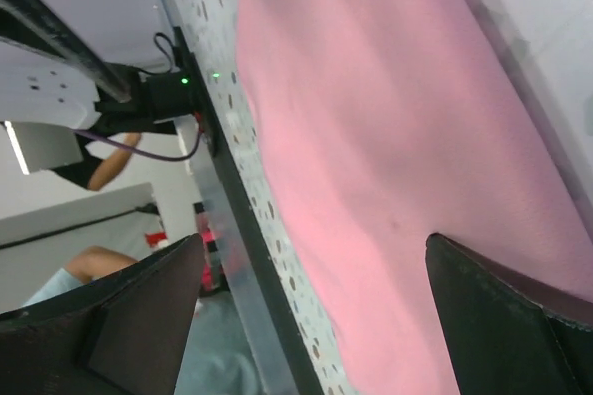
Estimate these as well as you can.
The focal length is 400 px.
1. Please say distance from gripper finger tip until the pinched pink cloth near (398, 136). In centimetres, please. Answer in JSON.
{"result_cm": 5.0}
